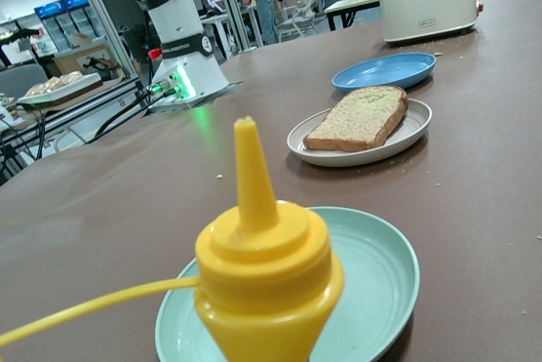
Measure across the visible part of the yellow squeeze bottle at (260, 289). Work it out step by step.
True size ≈ 3.5 cm
Endpoints: (199, 269), (331, 313)
Size in the image = sqrt((331 - 199)^2 + (313 - 269)^2) = 139 px
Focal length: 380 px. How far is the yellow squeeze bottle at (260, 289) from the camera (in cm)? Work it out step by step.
Depth = focal length * true size / size in the image = 380 * 3.5 / 139 = 9.6 cm
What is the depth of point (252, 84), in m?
1.006
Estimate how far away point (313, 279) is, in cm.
9.3
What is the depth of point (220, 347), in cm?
9.9
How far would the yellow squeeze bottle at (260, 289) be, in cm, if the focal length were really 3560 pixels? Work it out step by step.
Depth = focal length * true size / size in the image = 3560 * 3.5 / 139 = 89.6 cm
